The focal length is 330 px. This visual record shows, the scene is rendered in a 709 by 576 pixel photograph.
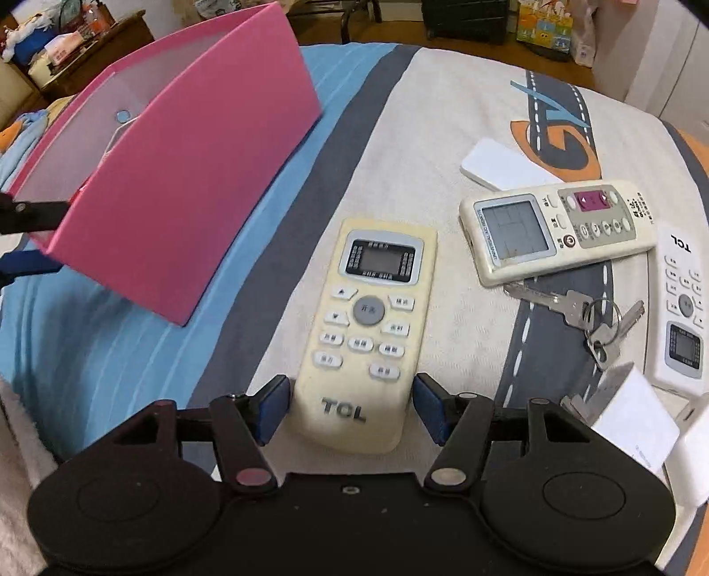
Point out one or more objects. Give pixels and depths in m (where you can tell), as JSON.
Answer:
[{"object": "white TCL remote", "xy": [679, 310]}, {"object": "bedcover", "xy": [425, 132], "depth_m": 0.213}, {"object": "key ring", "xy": [589, 319]}, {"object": "white card", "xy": [633, 420]}, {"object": "yellowed TCL remote", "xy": [367, 337], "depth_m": 0.149}]

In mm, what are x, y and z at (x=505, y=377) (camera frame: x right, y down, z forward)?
(75, 32, 143)

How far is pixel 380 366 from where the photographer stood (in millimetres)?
143

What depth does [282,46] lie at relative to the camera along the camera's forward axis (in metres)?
0.167

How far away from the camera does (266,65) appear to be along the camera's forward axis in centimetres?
16.4

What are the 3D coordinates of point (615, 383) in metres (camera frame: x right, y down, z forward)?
(0.125, 0.035, 0.114)

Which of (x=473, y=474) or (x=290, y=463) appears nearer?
(x=473, y=474)

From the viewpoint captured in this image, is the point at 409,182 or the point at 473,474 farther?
the point at 409,182

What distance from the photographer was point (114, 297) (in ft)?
0.694

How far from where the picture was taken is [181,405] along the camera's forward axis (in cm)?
16.8

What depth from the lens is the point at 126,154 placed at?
111mm

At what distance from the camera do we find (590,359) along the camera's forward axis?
13.5 centimetres

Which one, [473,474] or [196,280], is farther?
[196,280]

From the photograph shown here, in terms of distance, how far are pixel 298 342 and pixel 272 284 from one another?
0.040 meters

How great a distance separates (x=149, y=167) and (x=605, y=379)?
0.251m

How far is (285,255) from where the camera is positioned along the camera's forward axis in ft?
0.626

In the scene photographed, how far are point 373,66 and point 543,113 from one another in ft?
0.556

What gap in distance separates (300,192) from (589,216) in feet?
0.597
